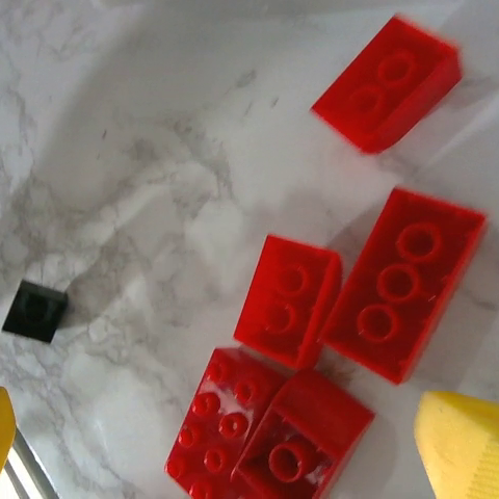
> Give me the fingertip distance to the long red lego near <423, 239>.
About 3.9 inches
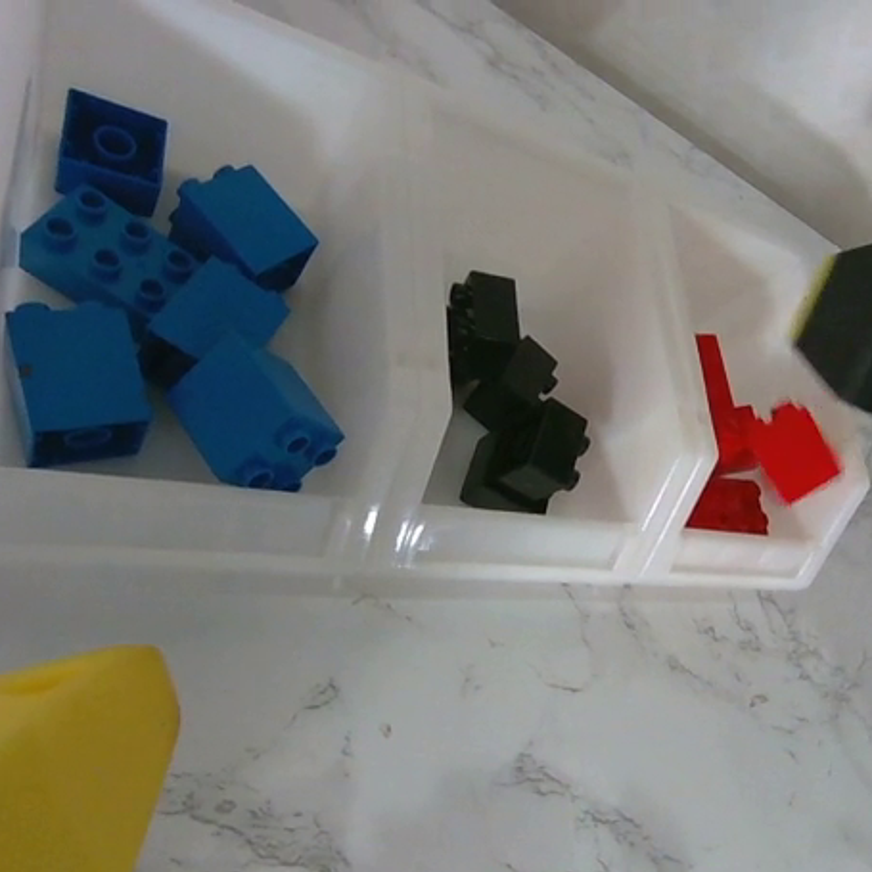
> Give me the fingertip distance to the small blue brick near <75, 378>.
About 7.6 inches
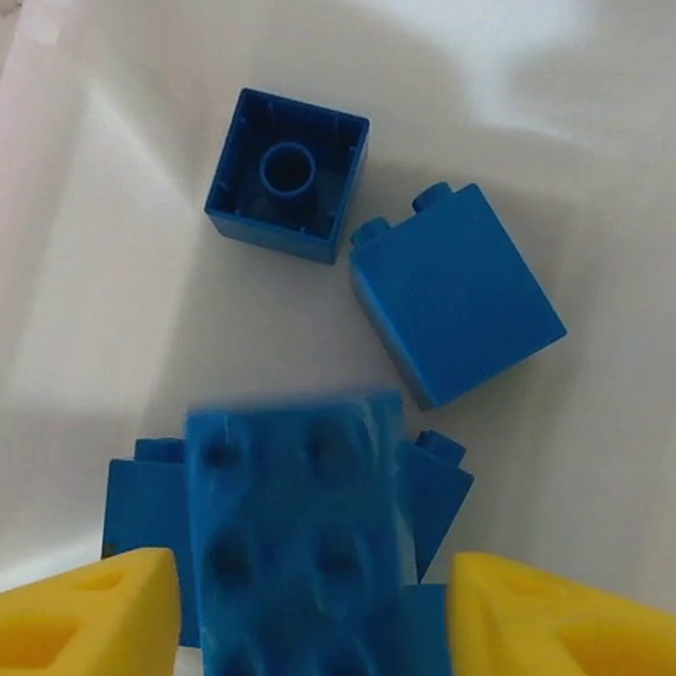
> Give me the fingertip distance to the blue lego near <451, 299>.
About 2.7 inches
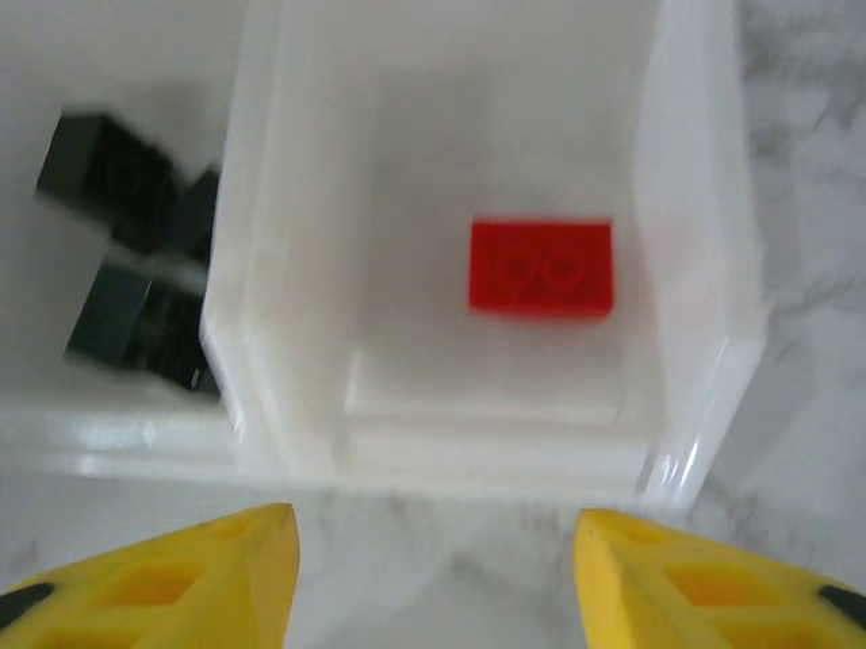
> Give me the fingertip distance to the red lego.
About 4.3 inches
